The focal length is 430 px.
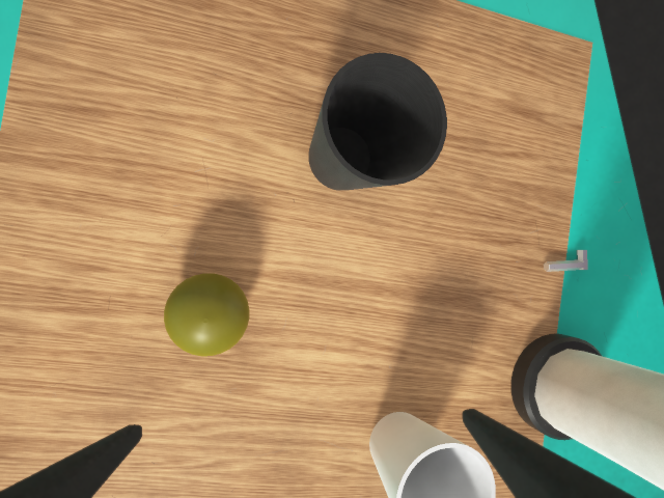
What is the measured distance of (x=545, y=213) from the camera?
394 millimetres

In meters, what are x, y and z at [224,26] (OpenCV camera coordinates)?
(-0.082, -0.170, 0.330)

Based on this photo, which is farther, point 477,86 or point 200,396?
point 477,86

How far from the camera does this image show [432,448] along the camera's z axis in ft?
0.904

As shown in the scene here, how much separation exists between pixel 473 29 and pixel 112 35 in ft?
0.961

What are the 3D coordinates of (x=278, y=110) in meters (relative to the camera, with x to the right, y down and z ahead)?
(-0.042, -0.109, 0.339)

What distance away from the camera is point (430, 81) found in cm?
25.3

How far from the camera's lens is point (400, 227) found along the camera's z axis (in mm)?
362

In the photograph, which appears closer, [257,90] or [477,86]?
[257,90]

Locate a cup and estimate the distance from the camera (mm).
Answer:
(378, 125), 321 mm

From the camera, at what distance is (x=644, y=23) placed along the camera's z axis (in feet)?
5.130

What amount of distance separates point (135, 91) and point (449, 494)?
0.373 meters

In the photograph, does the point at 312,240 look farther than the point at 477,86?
No

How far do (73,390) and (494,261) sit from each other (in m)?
0.347

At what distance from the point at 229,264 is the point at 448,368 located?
0.672 ft

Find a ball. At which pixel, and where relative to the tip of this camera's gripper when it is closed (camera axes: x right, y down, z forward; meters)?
[206,314], offset (-0.069, -0.018, 0.126)

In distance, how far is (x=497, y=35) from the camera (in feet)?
1.260

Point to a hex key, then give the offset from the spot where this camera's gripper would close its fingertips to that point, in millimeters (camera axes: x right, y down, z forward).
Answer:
(569, 264), offset (224, -45, 245)

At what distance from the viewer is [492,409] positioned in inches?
15.00

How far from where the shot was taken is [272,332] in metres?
0.337
